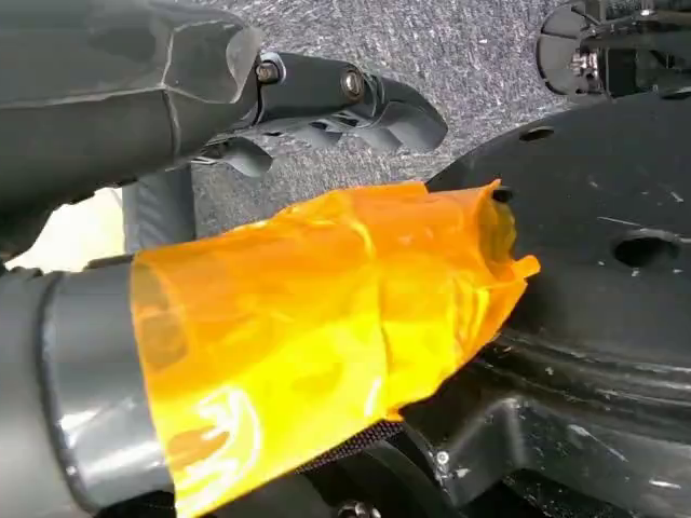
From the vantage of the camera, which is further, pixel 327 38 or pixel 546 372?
pixel 327 38

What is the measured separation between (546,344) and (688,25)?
56.4 centimetres

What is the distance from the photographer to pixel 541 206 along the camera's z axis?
106mm

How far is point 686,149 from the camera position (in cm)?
10.5

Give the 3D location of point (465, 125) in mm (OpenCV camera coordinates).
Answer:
(215, -239, 845)

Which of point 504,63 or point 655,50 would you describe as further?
point 504,63

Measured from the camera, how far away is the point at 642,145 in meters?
0.114

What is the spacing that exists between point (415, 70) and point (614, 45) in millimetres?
361

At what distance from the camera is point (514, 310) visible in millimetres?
86

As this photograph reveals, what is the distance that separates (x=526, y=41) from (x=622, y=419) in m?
0.776

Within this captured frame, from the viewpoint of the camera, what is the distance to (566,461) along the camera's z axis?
78mm

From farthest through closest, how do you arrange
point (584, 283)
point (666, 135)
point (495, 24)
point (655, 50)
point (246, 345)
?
point (495, 24) > point (655, 50) > point (666, 135) > point (584, 283) > point (246, 345)

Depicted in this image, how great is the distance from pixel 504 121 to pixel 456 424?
31.97 inches

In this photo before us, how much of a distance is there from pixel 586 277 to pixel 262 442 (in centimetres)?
6.2

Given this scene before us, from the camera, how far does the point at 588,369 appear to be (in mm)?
74

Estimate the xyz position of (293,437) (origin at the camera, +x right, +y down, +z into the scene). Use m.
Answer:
(-0.007, 0.024, 0.062)

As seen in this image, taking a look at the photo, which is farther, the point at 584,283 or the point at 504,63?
the point at 504,63

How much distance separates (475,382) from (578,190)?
0.053m

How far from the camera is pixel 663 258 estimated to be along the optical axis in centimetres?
8.0

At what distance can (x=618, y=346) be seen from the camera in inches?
2.86

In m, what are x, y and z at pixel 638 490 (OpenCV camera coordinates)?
(0.045, 0.036, 0.072)

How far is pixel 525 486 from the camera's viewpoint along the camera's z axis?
0.099 m

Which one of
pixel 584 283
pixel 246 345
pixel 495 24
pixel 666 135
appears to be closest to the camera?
pixel 246 345
